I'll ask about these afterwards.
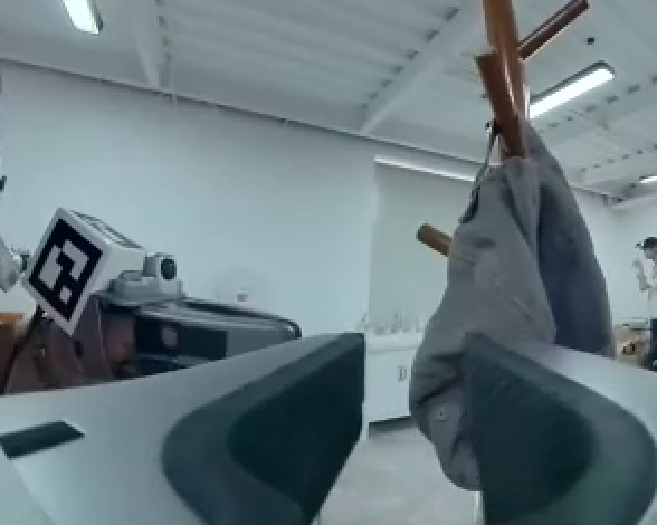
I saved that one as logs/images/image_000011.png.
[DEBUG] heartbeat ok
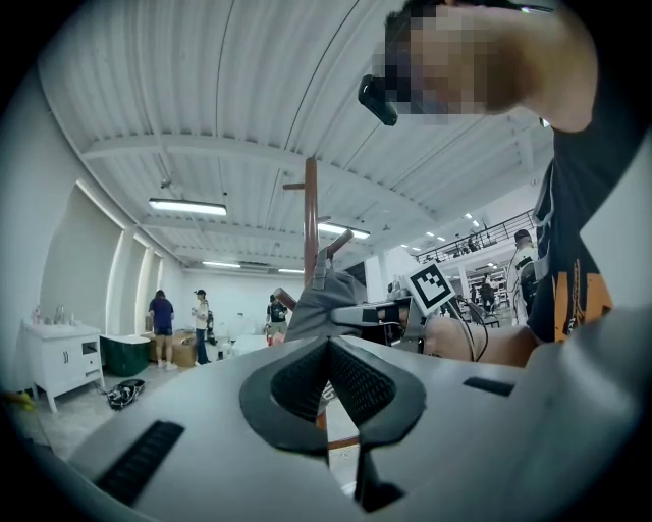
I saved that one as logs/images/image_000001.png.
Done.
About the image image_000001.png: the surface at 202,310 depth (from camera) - 2.70 m
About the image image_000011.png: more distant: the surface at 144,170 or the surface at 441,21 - the surface at 144,170
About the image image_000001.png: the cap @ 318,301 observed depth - 0.24 m
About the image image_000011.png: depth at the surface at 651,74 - 1.66 m
